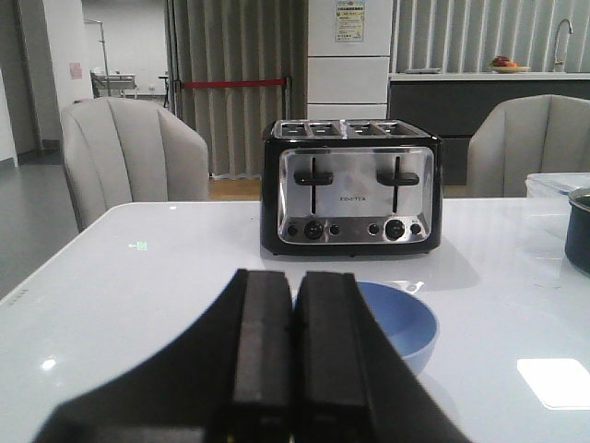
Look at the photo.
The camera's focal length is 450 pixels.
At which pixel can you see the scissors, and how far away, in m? I don't see any scissors in this image.
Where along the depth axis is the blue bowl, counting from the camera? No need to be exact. About 0.44 metres
